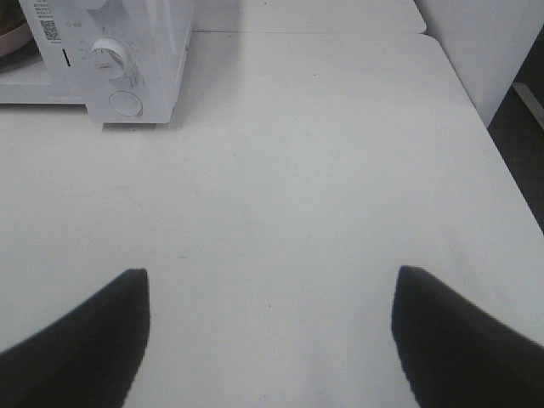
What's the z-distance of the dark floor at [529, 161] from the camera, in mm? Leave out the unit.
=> 1602
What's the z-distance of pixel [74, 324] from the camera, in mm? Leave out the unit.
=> 86
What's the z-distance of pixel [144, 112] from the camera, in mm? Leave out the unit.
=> 501
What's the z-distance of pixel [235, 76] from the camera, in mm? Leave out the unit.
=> 610
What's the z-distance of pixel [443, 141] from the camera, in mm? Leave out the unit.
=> 533
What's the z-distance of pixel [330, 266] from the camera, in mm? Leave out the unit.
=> 409
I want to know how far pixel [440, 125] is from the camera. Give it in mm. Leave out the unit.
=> 554
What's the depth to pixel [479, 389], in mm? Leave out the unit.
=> 78
